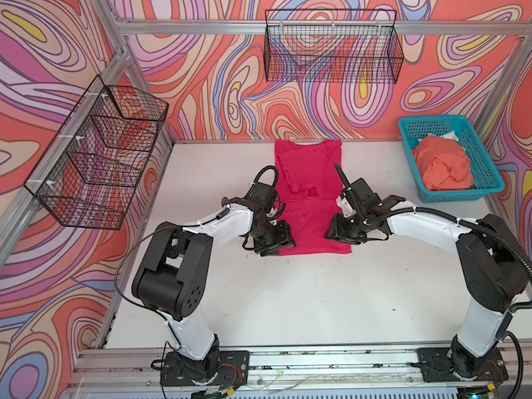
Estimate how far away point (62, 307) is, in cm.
71.7
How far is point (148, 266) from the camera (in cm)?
48.7
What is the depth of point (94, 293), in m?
0.828
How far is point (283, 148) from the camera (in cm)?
120.9
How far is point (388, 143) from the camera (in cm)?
124.7
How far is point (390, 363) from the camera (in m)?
0.762
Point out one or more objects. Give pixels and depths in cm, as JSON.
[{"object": "teal plastic basket", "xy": [411, 130], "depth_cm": 120.6}, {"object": "aluminium base rail", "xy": [378, 381], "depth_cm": 73.2}, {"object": "coral orange t shirt", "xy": [443, 165], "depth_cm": 107.1}]
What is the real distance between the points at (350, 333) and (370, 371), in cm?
9.3
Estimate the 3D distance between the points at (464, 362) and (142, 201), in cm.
103.1
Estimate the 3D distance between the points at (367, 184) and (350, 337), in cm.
39.0
